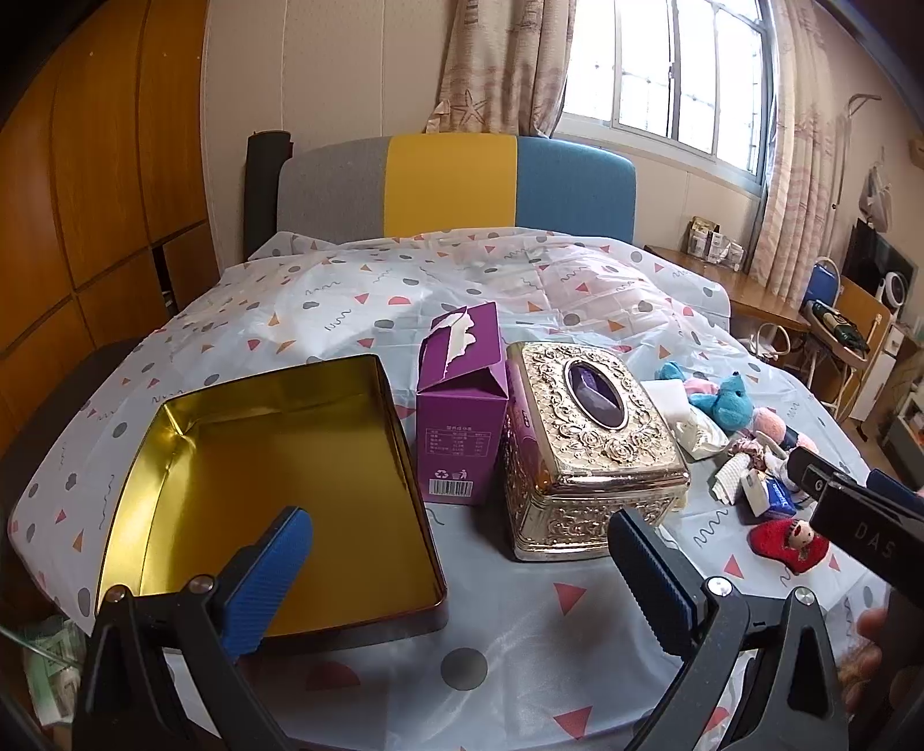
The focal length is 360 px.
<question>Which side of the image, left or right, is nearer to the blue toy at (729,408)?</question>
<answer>Right.</answer>
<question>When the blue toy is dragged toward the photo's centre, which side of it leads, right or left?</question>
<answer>Left.</answer>
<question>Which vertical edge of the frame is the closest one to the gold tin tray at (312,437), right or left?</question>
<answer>Left.</answer>
